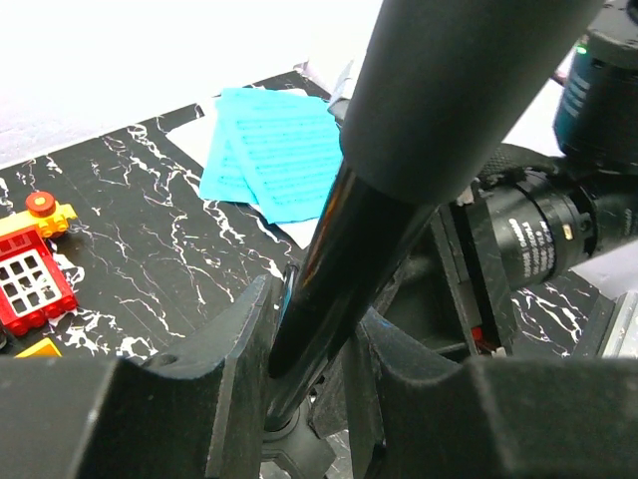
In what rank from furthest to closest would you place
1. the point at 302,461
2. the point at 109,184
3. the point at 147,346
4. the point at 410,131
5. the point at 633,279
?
the point at 633,279 → the point at 109,184 → the point at 147,346 → the point at 302,461 → the point at 410,131

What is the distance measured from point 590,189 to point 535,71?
166mm

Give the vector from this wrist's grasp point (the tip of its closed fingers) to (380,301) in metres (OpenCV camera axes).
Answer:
(0.031, 0.007, 0.019)

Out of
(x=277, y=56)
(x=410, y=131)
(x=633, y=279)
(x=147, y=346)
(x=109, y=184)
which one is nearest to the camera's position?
(x=410, y=131)

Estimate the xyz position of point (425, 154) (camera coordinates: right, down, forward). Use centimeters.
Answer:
(1.8, -1.4, 6.1)

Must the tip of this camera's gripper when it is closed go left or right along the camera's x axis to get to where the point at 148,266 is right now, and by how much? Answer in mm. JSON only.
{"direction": "left", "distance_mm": 197}

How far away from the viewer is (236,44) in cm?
68.4

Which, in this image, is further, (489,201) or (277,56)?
(277,56)

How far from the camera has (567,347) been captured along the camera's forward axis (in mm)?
539

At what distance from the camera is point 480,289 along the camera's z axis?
169mm

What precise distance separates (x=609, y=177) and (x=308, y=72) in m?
0.770

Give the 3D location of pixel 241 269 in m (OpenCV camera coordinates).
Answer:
(-0.089, 0.035, 0.501)

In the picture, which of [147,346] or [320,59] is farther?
[320,59]

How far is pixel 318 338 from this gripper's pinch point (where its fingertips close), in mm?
45

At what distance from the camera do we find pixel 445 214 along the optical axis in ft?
0.519

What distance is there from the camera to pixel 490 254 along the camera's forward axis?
16.5cm

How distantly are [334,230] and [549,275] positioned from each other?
0.512ft

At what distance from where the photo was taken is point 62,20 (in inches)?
18.38

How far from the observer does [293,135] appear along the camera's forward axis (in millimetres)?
683

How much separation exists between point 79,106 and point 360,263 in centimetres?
60.5

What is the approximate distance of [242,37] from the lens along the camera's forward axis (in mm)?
684

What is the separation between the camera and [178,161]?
1.945 feet

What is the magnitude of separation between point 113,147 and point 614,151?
0.605 meters

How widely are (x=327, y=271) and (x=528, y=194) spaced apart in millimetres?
140

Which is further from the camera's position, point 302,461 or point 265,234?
point 265,234

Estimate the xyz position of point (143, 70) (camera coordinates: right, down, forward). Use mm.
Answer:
(-254, -260, 583)

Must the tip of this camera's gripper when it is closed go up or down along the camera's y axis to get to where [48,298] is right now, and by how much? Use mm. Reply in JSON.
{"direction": "down", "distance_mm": 43}
